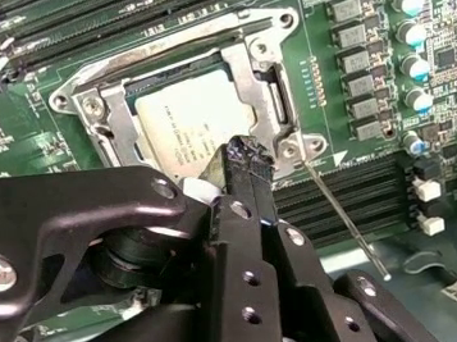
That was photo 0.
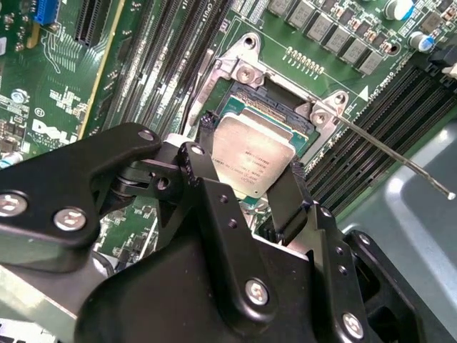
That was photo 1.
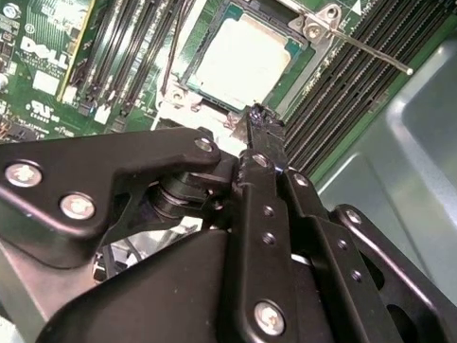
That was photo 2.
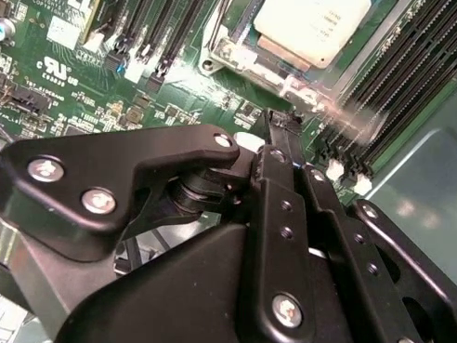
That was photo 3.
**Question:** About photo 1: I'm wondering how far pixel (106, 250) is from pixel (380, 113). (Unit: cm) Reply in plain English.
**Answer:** The Euclidean distance from pixel (380, 113) to pixel (106, 250) measures 21.2 cm.

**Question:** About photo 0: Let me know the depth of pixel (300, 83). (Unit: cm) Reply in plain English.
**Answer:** Measured from the camera, pixel (300, 83) is 21.1 cm away.

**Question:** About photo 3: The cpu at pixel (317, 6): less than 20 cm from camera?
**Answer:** yes

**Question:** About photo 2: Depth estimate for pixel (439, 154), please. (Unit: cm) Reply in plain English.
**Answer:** The distance between the lens and pixel (439, 154) is 18.3 cm.

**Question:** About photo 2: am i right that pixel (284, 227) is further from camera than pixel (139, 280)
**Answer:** yes

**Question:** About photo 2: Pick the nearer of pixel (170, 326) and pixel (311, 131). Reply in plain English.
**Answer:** In the depth comparison of pixel (170, 326) and pixel (311, 131), the closer one is pixel (170, 326).

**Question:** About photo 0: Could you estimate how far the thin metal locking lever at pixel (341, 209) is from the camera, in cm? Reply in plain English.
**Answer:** Relative to the camera, the thin metal locking lever at pixel (341, 209) sits at a depth of 22.4 cm.

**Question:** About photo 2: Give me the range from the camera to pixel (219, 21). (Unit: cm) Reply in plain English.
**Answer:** The picture puts pixel (219, 21) at a depth of 19.2 cm.

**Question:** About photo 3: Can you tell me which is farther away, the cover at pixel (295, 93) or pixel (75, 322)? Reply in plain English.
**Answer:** Of the cover at pixel (295, 93) and pixel (75, 322), the camera is farther from the cover at pixel (295, 93).

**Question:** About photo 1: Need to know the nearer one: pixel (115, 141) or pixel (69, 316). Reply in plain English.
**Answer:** Between pixel (115, 141) and pixel (69, 316), the lens is nearest to pixel (69, 316).

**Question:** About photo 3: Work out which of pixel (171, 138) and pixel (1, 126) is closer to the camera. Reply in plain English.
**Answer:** Between pixel (1, 126) and pixel (171, 138), the nearer to the camera turns out to be pixel (171, 138).

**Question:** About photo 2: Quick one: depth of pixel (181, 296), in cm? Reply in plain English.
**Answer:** The distance between the lens and pixel (181, 296) is 6.9 cm.

